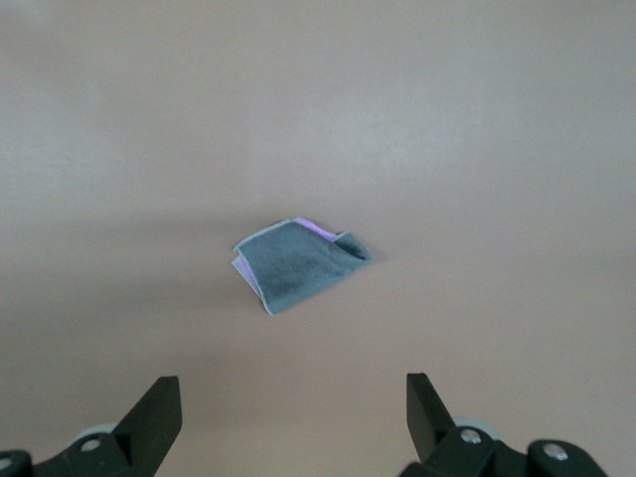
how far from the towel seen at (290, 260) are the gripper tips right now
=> 413 mm
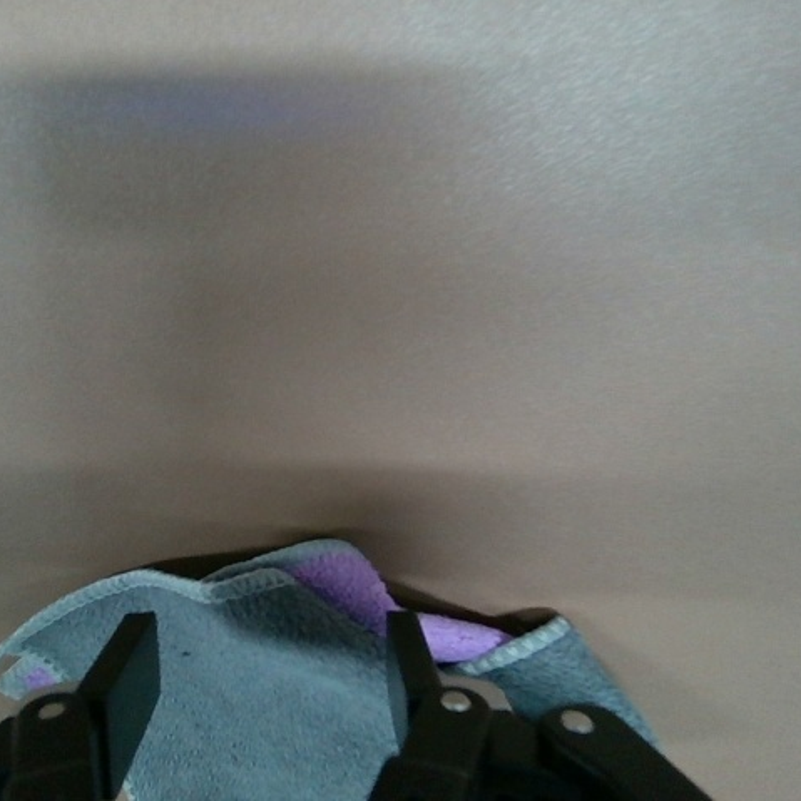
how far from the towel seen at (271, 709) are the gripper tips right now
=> 40 mm
